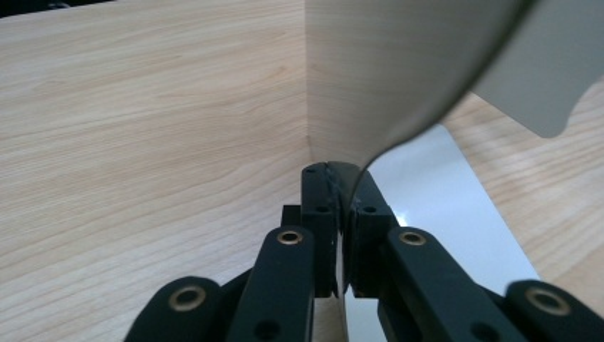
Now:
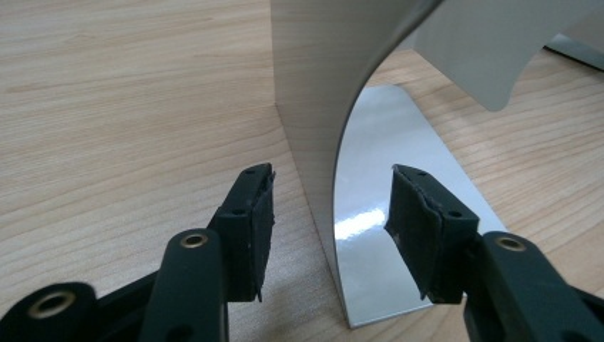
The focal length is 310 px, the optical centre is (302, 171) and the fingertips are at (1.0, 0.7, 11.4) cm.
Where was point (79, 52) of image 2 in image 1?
[45, 98]
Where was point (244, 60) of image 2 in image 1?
[208, 98]
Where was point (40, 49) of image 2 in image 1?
[8, 98]
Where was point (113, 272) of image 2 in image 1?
out of view
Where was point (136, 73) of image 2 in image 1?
[98, 118]
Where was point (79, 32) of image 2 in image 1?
[48, 78]
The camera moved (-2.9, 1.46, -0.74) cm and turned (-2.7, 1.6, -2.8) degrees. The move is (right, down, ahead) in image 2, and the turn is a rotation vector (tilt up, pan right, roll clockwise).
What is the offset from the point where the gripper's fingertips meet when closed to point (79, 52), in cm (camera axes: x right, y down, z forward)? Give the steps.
In image 1: (45, 98)
Lens distortion: small
With the camera's turn undone = (45, 98) rotated by (2.7, -1.6, 2.8) degrees = (31, 67)
Parallax in x = 31 − 79 = -48 px
Pixels from centre = 31 − 302 = -271 px
Depth = (focal length × move right − pixels from centre × move ahead) ÷ parallax = (310 × (-2.9) − (-271) × (-0.74)) ÷ (-48) = (-899 − 200.54) ÷ (-48) = -1099.54 ÷ (-48) = 22.9 cm
Right of the camera ≈ -16.7 cm
Down from the camera ≈ -8.9 cm
From the fingertips = (right, down, depth) − fingertips = (-16.7, -8.9, 22.9) − (1.0, 0.7, 11.4) = (-17.7, -9.6, 11.5) cm
Between the fingers? no
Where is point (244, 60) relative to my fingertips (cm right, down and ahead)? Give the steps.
In image 1: (208, 98)
Lens distortion: small
With the camera's turn undone = (208, 98) rotated by (2.7, -1.6, 2.8) degrees = (201, 77)
Parallax in x = 201 − 244 = -43 px
Pixels from centre = 201 − 302 = -101 px
Depth = (focal length × move right − pixels from centre × move ahead) ÷ parallax = (310 × (-2.9) − (-101) × (-0.74)) ÷ (-43) = (-899 − 74.74) ÷ (-43) = -973.74 ÷ (-43) = 22.6 cm
Right of the camera = (x − centre x) × depth ÷ focal length = (244 − 302) × 22.6 ÷ 310 = -4.2 cm
Down from the camera = (y − centre y) × depth ÷ focal length = (60 − 171) × 22.6 ÷ 310 = -8.1 cm
From the fingertips = (right, down, depth) − fingertips = (-4.2, -8.1, 22.6) − (1.0, 0.7, 11.4) = (-5.2, -8.8, 11.2) cm
Between the fingers? no
